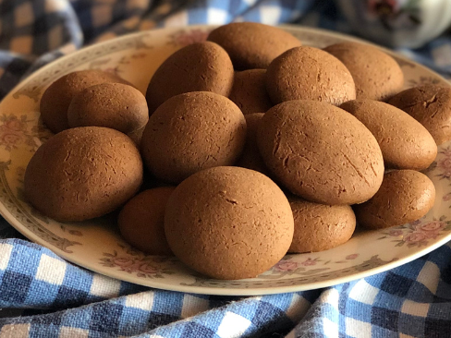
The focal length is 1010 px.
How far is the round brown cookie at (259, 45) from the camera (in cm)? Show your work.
Edge pixels: (207, 40), (293, 36)
Real size ≈ 6.0 cm
Size in the image = √((293 − 207)² + (40 − 36)²) = 86 px
Depth = focal length × real size / size in the image = 1010 × 6.0 / 86 = 70.5 cm
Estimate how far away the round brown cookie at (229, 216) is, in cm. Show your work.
Edge pixels: (164, 222), (293, 222)
Real size ≈ 6.9 cm
Size in the image = 293 − 164 = 129 px
Depth = focal length × real size / size in the image = 1010 × 6.9 / 129 = 54.0 cm
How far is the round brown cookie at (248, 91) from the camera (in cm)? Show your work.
Edge pixels: (250, 69), (250, 113)
Real size ≈ 2.9 cm
Size in the image = 113 − 69 = 44 px
Depth = focal length × real size / size in the image = 1010 × 2.9 / 44 = 66.6 cm
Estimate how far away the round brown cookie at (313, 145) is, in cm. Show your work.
Edge pixels: (260, 152), (381, 152)
Real size ≈ 6.9 cm
Size in the image = 381 − 260 = 121 px
Depth = focal length × real size / size in the image = 1010 × 6.9 / 121 = 57.6 cm
